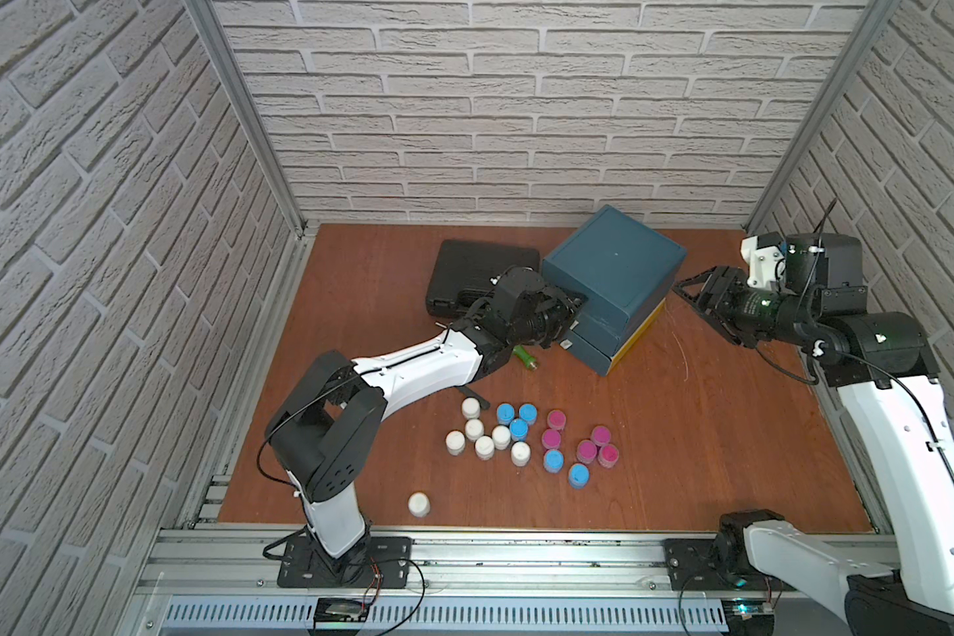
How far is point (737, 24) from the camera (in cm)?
88.1
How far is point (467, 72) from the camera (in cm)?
95.5
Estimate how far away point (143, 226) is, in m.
0.724
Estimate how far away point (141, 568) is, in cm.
74.5
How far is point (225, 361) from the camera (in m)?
0.961
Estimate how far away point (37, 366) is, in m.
0.561
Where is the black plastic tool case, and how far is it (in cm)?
(451, 265), 108.8 cm
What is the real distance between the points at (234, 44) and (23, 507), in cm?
79.6
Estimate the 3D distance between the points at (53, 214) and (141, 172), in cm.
16.4
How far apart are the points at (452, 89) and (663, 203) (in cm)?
60.4
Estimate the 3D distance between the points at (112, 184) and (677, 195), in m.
1.122
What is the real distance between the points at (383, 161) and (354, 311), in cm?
35.6
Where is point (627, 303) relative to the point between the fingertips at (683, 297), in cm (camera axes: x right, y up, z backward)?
-5.2, -1.6, -11.1
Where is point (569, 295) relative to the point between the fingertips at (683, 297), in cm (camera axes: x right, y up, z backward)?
-14.7, -0.4, -13.2
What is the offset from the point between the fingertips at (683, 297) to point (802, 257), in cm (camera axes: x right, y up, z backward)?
5.4, 5.3, 18.6
